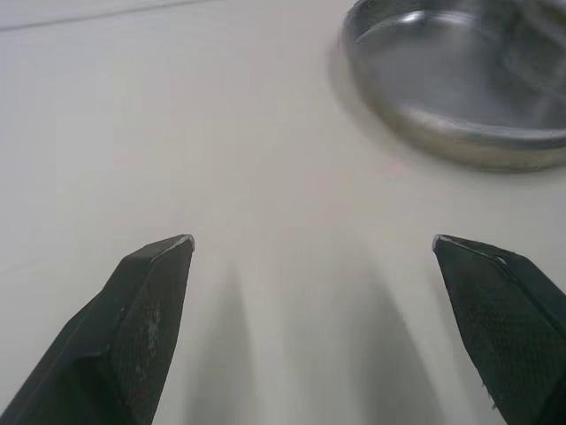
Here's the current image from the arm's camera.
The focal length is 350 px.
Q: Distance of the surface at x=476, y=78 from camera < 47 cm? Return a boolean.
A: True
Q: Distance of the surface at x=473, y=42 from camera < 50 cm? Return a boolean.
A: True
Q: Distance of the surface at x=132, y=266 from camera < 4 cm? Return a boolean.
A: False
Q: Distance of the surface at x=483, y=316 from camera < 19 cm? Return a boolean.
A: True
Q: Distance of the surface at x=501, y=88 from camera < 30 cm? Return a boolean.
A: True
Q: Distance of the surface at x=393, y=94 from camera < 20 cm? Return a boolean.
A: True
